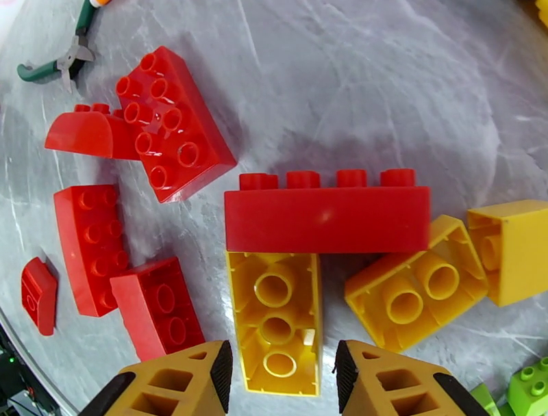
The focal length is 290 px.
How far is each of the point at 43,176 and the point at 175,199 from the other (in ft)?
0.453

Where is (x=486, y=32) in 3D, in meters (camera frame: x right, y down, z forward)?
(0.099, -0.086, 0.089)

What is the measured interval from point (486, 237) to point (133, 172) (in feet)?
0.521

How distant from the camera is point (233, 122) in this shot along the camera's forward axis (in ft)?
0.391

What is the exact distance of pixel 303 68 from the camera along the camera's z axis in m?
0.111

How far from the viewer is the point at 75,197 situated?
108 mm

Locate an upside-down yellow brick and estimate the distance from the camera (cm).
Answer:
[277, 322], 10.4 cm

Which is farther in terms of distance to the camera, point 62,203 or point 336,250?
point 62,203

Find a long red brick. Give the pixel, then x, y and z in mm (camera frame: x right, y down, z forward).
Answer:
[327, 219], at (13, 3, 83)

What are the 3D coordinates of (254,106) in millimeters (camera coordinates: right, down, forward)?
(-12, -44, 117)

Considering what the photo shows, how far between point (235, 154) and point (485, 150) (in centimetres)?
10.9

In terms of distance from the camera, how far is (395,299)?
0.305 ft

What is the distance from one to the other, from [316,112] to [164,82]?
0.207 ft

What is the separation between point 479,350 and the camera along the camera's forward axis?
0.103 metres

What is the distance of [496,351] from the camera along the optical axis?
0.101m

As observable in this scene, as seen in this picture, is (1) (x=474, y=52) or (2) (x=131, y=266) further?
(2) (x=131, y=266)

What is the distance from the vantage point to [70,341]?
0.165 meters

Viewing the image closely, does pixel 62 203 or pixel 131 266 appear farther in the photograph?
pixel 131 266

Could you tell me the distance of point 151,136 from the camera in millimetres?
101
